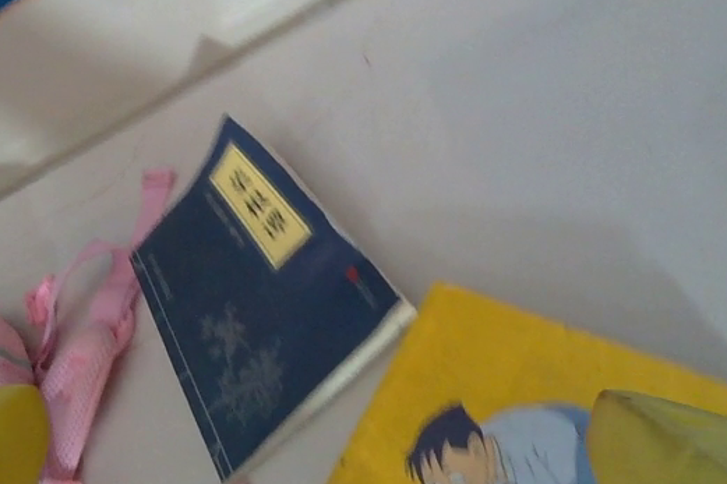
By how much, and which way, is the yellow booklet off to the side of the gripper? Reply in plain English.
With respect to the gripper tips, the lateral displacement of the yellow booklet is 6.1 centimetres right.

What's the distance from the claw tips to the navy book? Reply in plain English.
The gap between the jaw tips and the navy book is about 21.0 centimetres.

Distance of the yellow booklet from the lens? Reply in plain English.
The z-distance from the camera to the yellow booklet is 21.8 centimetres.

